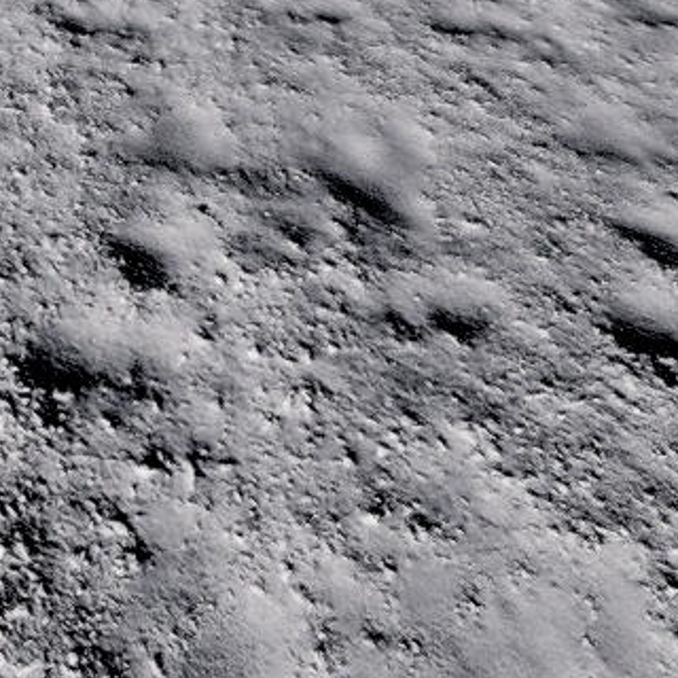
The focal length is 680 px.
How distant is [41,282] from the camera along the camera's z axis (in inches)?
179

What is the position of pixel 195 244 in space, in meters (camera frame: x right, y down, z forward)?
(-1.10, -0.73, 5.01)

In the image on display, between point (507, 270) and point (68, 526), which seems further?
point (507, 270)

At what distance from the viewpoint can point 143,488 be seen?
396 centimetres

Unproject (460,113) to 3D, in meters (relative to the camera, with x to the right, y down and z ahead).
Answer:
(1.14, -2.20, 6.58)

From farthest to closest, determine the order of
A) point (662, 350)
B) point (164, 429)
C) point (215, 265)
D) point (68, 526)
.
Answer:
1. point (662, 350)
2. point (215, 265)
3. point (164, 429)
4. point (68, 526)

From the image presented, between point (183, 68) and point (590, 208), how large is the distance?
3892 millimetres

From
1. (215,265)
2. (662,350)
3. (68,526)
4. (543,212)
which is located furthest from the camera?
(543,212)

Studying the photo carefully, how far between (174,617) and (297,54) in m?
5.32

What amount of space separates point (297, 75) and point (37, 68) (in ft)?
8.43

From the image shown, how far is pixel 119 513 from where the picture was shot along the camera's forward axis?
3851 millimetres

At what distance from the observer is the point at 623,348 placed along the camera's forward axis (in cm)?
529

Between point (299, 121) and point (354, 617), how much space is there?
4.07 m

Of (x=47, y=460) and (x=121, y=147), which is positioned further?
(x=121, y=147)

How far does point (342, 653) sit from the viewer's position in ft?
12.3

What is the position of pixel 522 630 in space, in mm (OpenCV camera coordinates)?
(879, 1442, 4045)

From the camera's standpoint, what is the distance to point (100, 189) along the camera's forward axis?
513cm

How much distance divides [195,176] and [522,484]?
323 cm

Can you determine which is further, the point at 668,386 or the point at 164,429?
the point at 668,386

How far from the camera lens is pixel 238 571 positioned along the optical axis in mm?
3851

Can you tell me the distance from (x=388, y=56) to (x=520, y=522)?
15.6ft

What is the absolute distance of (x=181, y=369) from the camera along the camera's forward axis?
442 cm

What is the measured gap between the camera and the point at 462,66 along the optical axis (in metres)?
7.06
